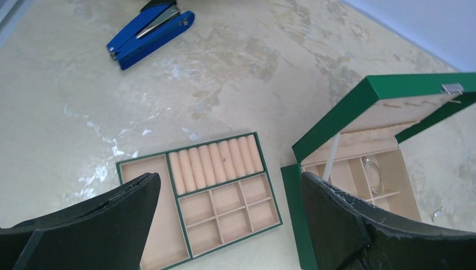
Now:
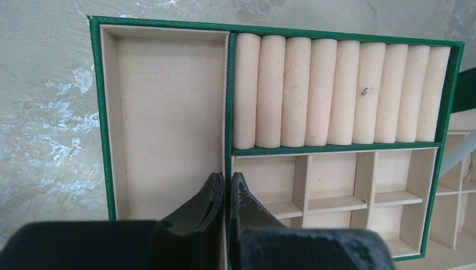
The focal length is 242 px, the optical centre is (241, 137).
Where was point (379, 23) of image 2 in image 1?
[283, 102]
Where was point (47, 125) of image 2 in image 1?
hidden
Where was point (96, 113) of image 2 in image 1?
hidden
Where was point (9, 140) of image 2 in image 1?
hidden
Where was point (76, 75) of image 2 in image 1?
[96, 170]
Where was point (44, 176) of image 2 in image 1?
hidden
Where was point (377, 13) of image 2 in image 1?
[280, 96]
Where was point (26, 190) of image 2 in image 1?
hidden
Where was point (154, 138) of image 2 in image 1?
hidden
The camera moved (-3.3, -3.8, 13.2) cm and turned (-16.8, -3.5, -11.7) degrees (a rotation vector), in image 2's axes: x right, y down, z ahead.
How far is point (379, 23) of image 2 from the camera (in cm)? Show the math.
Same point in image 1: (283, 102)
Lens distortion: small
Without the rotation = (283, 102) rotated by (16.8, 3.5, 11.7) degrees = (317, 36)
Parallax in x = 317 - 379 = -62 px
Pixels from centre = 317 - 241 = 76 px
Depth = (focal length · move right - pixels from centre · move ahead) / parallax = (242 · (-3.3) - 76 · 13.2) / (-62) = (-798.6 - 1003.2) / (-62) = -1801.8 / (-62) = 29.1 cm
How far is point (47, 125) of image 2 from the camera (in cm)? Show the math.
Same point in image 1: hidden, so can't triangulate
Depth ≈ 20.5 cm
